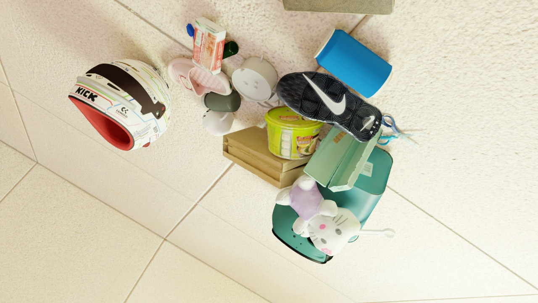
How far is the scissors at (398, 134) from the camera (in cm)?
91.0
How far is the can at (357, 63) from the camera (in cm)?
76.4
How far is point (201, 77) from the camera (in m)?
1.01
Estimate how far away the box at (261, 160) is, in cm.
104.5
